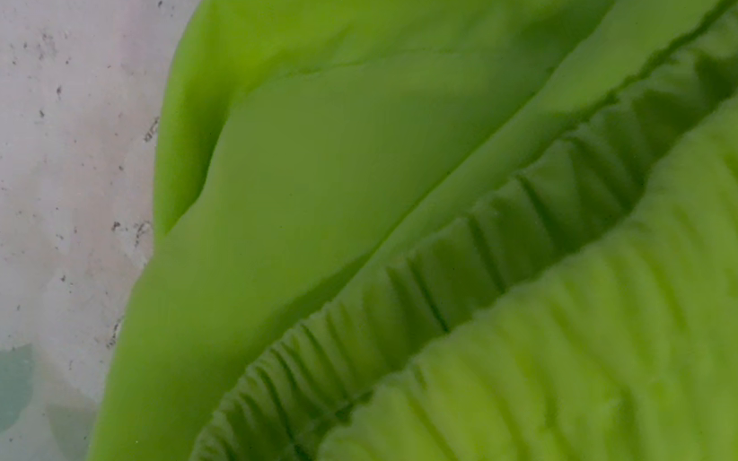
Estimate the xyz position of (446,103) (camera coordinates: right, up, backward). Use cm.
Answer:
(1.4, 2.2, -12.9)

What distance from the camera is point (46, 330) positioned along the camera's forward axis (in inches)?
5.34

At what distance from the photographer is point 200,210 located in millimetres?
122

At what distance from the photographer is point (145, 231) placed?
0.141m

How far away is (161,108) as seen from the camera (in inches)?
5.78

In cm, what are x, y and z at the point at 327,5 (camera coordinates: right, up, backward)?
(-1.0, 4.2, -13.6)

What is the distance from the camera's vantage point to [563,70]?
0.378ft

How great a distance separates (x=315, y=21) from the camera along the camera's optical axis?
0.136 meters

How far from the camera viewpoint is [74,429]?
0.132 metres

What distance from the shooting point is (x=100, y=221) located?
141mm

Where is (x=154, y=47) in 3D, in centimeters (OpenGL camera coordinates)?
(-5.2, 4.0, -14.9)

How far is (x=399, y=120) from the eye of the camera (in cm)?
12.8
